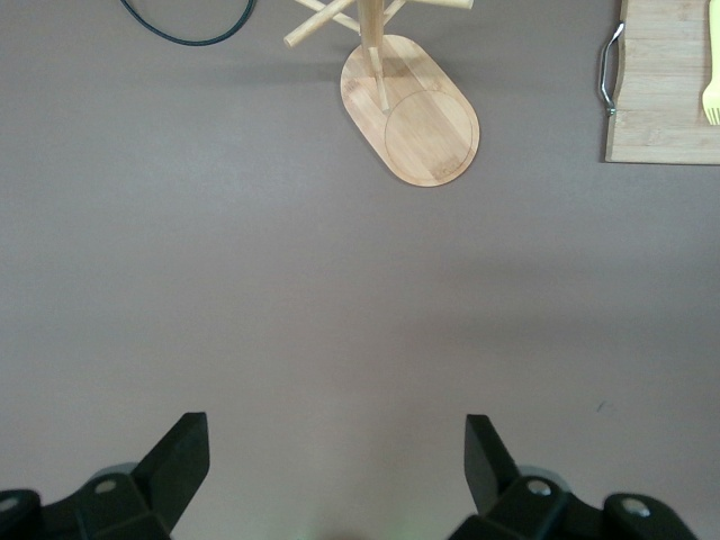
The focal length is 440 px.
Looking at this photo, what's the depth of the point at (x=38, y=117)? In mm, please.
611 millimetres.
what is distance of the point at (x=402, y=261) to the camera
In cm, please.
63.0 centimetres.
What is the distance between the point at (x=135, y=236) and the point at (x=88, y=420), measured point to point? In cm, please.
30.3 centimetres.
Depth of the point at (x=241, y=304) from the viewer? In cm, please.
64.5 centimetres.
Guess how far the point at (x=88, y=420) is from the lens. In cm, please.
67.7 centimetres.
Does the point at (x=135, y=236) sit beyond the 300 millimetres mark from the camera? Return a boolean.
True
